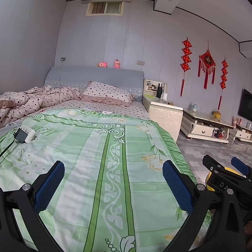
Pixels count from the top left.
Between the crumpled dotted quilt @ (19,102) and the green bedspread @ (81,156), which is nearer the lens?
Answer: the green bedspread
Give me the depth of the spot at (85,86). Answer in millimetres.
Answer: 2014 mm
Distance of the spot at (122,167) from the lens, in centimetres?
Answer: 44.2 cm
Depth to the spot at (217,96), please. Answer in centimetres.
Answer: 241.3 cm
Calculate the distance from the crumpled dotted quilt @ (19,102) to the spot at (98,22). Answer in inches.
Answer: 92.3 in
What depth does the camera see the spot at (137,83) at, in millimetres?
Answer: 2117 mm
